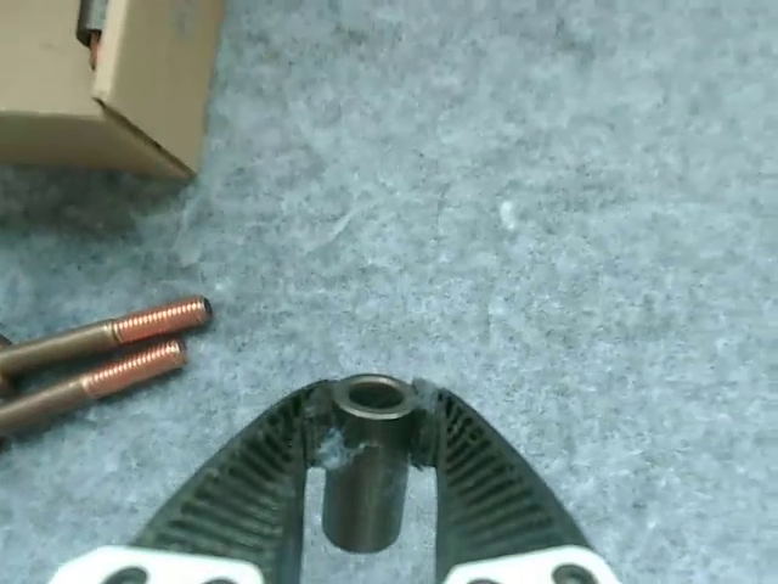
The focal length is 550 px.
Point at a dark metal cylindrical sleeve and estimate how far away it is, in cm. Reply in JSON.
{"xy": [371, 434], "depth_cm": 10.8}
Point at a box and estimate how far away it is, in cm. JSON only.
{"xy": [130, 114], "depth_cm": 14.0}
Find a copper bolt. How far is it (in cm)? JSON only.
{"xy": [66, 396], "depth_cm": 16.7}
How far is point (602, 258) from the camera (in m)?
0.175
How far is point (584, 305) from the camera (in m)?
0.173
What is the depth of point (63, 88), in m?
0.185
